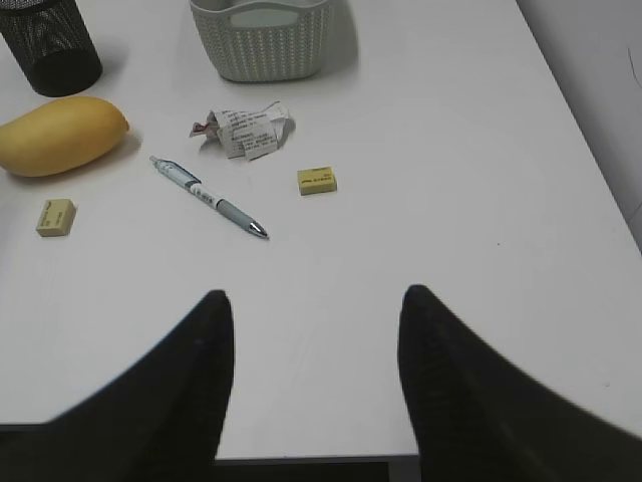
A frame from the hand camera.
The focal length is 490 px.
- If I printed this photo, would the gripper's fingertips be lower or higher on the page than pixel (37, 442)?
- Higher.
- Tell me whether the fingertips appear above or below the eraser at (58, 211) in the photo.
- Below.
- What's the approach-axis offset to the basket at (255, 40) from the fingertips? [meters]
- Roughly 0.420 meters.
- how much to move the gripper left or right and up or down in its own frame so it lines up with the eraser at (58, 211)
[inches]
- 8.5 inches to the left, 3.7 inches down.
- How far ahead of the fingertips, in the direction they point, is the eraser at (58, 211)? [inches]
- Roughly 11.6 inches.
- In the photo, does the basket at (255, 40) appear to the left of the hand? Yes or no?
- Yes.
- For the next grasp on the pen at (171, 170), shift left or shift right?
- Left.
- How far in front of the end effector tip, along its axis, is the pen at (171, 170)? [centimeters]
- Roughly 33.7 centimeters.
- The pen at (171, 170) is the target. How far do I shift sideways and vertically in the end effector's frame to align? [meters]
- 0.129 meters to the left, 0.071 meters down.
